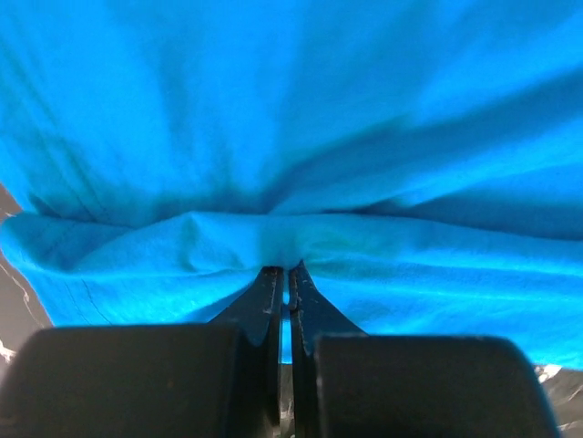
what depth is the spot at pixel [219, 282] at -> About 15 cm.
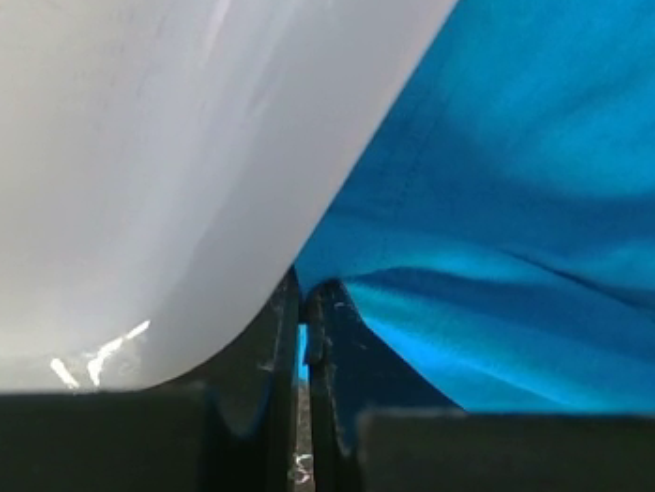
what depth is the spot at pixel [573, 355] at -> About 19 cm.
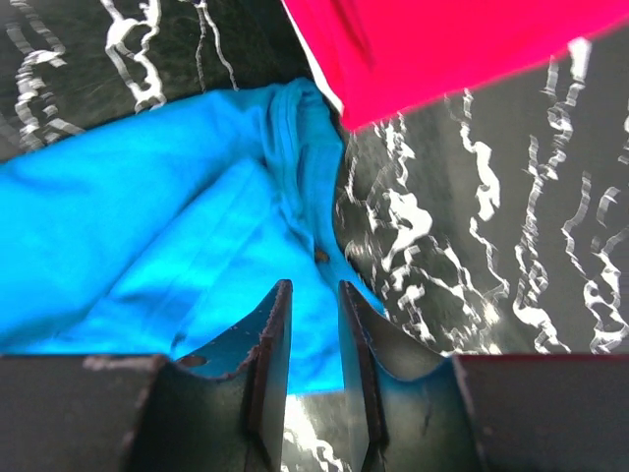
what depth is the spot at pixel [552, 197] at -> About 25 cm.
